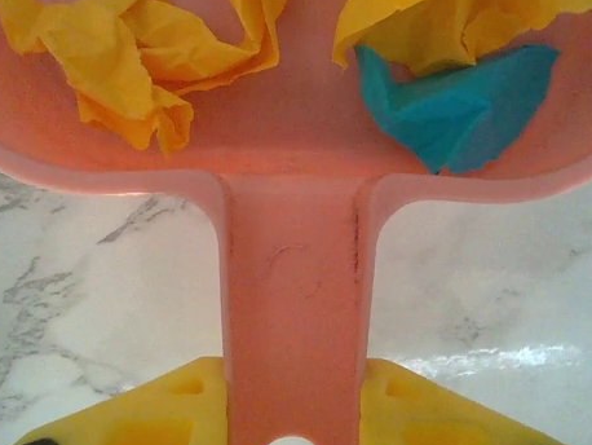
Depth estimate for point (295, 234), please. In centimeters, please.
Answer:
8.8
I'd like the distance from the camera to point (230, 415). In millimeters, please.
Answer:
87
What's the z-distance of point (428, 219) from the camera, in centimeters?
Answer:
11.9
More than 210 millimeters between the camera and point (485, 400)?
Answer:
No
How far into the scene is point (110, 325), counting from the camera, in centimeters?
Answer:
12.0
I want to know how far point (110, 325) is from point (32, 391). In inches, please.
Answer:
1.0
